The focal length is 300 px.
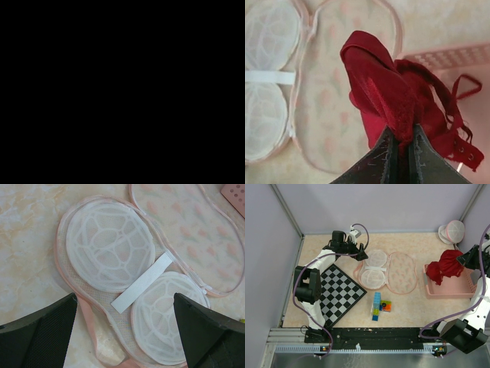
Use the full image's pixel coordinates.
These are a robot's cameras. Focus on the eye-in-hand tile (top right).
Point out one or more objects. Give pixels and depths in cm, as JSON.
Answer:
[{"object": "red bra", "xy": [387, 89], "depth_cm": 13.8}]

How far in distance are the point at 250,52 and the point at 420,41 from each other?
0.345 m

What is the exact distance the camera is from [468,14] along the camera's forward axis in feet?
1.418

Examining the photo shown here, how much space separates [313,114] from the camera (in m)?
0.545

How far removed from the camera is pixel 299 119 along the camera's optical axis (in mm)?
553

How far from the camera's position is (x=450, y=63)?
1.341 feet

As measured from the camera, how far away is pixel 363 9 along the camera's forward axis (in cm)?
52.4

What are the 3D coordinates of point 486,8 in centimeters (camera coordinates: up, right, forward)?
(12.4, 17.6, 42.0)

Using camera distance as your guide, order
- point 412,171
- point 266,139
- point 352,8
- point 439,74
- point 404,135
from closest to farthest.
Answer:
point 412,171, point 404,135, point 439,74, point 352,8, point 266,139

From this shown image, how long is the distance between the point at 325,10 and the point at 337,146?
247mm

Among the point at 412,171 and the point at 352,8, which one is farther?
the point at 352,8

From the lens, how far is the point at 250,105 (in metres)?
0.612

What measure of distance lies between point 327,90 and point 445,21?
0.769ft

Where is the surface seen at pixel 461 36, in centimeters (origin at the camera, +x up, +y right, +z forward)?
(8.3, 14.0, 43.3)

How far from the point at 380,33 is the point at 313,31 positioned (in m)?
0.133

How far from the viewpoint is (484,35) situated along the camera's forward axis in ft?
1.363

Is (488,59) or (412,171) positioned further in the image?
(488,59)

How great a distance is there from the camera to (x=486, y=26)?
41.7cm
